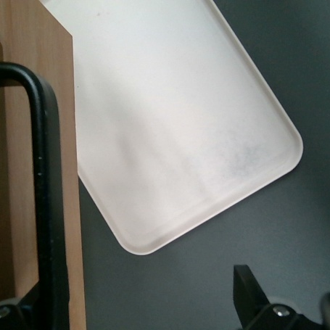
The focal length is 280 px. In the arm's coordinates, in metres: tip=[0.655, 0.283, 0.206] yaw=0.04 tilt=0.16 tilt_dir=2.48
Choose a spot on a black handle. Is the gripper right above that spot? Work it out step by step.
Black handle: at (46, 181)
Spot straight below the gripper: (179, 209)
Offset right in the picture ≈ -0.032 m
Offset up in the picture ≈ 0.052 m
Picture right, in the arm's axes = (cos(yaw), sin(yaw)) = (cos(0.04), sin(0.04)) = (0.999, 0.040)
Picture up, in the arm's axes = (-sin(yaw), cos(yaw)) = (-0.040, 0.999)
Move = offset right · picture right + offset up · picture up = -0.032 · (0.999, 0.040) + 0.052 · (-0.040, 0.999) = (-0.034, 0.051) m
New position = tip + move = (0.655, 0.283) + (-0.034, 0.051) = (0.621, 0.334) m
Length of the move = √((-0.034)² + 0.051²) = 0.061 m
Lined up (within 0.02 m)? 0.061 ≥ 0.02, so no
